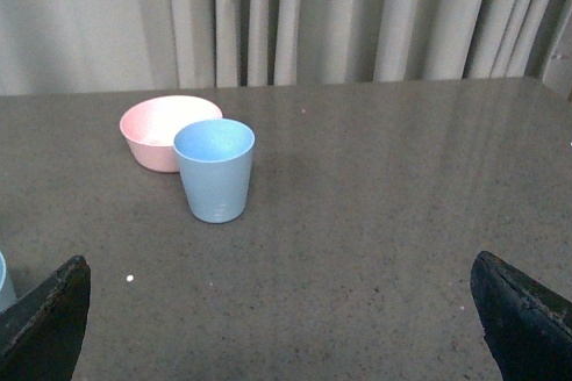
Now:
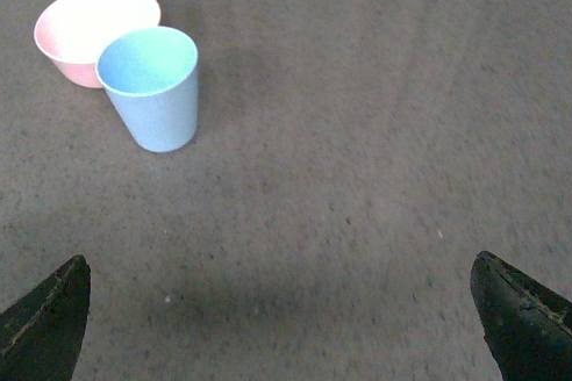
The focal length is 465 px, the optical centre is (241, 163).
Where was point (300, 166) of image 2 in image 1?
[334, 243]
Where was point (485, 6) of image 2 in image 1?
[496, 137]
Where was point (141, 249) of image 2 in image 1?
[189, 295]
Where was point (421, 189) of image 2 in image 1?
[443, 270]
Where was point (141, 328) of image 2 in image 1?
[184, 359]
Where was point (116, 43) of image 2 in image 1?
[189, 127]
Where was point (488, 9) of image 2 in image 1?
[499, 140]
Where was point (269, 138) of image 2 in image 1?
[307, 220]
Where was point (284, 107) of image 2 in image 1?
[321, 198]
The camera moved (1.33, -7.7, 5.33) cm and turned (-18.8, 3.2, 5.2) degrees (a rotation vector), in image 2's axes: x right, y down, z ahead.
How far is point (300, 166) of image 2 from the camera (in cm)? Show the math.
Same point in image 1: (334, 243)
Lens distortion: small
Without the rotation = (334, 243) rotated by (18.8, -3.2, -5.2) degrees = (307, 82)
Disparity in y = 82 − 166 = -84 px
Pixels from centre = 82 − 163 = -81 px
Depth = (focal length × move down − pixels from centre × move ahead) ÷ disparity = (465 × (-7.7) − (-81) × 5.33) ÷ (-84) = (-3580.5 − (-431.73)) ÷ (-84) = -3148.77 ÷ (-84) = 37.5 cm
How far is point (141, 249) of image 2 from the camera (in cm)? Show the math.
Same point in image 1: (189, 295)
Lens distortion: small
Without the rotation = (189, 295) rotated by (18.8, -3.2, -5.2) degrees = (170, 145)
Disparity in y = 145 − 249 = -104 px
Pixels from centre = 145 − 163 = -18 px
Depth = (focal length × move down − pixels from centre × move ahead) ÷ disparity = (465 × (-7.7) − (-18) × 5.33) ÷ (-104) = (-3580.5 − (-95.94)) ÷ (-104) = -3484.56 ÷ (-104) = 33.5 cm
